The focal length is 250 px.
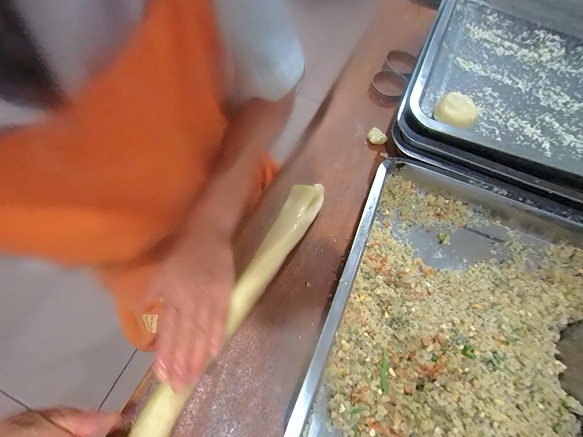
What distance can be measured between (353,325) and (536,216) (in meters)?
0.29

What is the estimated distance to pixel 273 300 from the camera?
0.30 metres

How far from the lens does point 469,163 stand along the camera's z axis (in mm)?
322

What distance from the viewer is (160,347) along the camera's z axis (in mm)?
241

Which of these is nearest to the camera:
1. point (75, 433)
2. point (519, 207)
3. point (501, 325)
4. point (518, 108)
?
point (75, 433)

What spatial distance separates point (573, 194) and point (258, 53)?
1.292 feet

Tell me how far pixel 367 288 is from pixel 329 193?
5.60 inches

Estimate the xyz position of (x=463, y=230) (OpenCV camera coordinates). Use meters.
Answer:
(0.241, 0.016, 0.348)

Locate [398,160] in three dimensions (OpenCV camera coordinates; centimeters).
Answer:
(14.8, -8.0, 34.6)

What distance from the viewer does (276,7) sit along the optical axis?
0.686 feet

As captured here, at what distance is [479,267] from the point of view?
32.6 centimetres

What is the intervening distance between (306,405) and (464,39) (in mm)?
595

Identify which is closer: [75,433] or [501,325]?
[75,433]

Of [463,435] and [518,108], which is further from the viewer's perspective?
[518,108]

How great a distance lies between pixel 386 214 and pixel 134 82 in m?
0.32

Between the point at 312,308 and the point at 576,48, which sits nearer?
the point at 312,308

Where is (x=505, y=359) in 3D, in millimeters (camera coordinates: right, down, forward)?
(207, 136, 241)

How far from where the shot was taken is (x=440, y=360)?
25.4 cm

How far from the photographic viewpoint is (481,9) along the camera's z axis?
1.467 feet

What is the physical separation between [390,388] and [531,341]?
0.15m

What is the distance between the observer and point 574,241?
0.33 meters

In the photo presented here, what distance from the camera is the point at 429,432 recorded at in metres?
0.22

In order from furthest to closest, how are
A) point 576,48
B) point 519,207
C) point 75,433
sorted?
point 576,48, point 519,207, point 75,433
